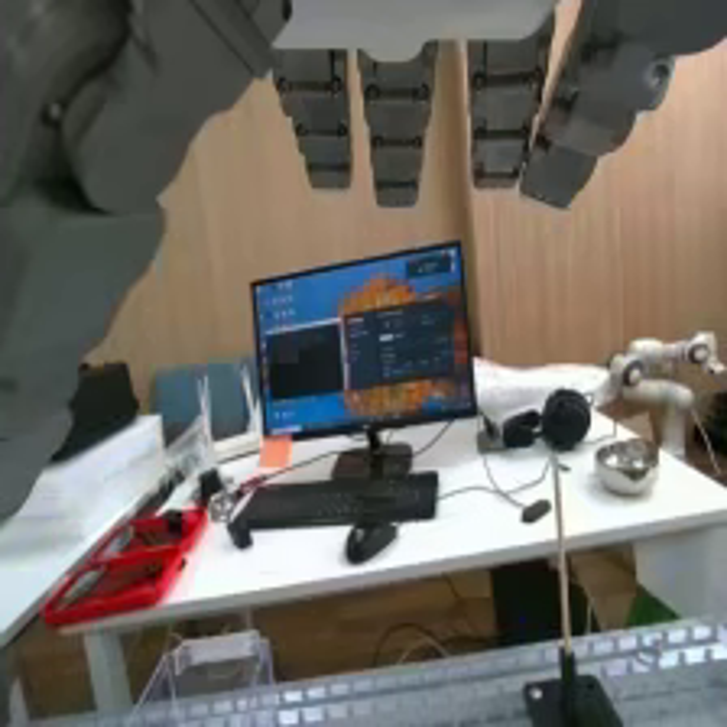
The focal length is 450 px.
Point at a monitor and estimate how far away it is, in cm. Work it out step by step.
Pixel: (374, 345)
Edges: (257, 353), (470, 333)
Span in pixels = √((470 − 257)² + (353 − 333)²) = 214 px
Actual span ≈ 53.7 cm
Distance from the camera = focal length × actual span / span in pixels = 450 × 53.7 / 214 = 112.9 cm
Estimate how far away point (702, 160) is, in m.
2.519
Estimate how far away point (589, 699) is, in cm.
38.6
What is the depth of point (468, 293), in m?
2.667
